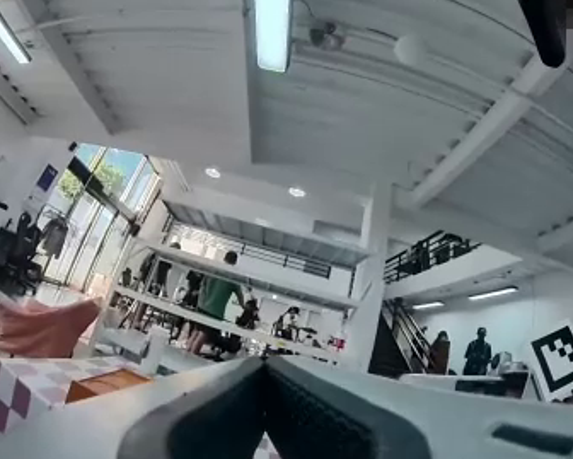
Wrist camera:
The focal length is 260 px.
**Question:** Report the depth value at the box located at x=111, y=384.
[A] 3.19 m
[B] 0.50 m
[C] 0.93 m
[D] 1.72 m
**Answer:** B

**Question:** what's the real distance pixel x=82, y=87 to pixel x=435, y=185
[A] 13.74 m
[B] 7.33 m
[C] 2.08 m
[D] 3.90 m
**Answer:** D

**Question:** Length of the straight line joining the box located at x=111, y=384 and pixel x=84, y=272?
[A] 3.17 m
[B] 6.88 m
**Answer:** B

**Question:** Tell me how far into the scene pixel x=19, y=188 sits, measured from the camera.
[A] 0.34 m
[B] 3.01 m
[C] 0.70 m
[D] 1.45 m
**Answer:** B

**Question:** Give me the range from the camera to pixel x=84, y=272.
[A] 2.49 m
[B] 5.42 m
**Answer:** B

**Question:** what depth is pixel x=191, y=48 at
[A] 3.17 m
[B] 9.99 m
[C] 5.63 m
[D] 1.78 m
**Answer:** D

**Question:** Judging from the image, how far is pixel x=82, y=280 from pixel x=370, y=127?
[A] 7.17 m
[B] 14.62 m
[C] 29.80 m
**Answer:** A

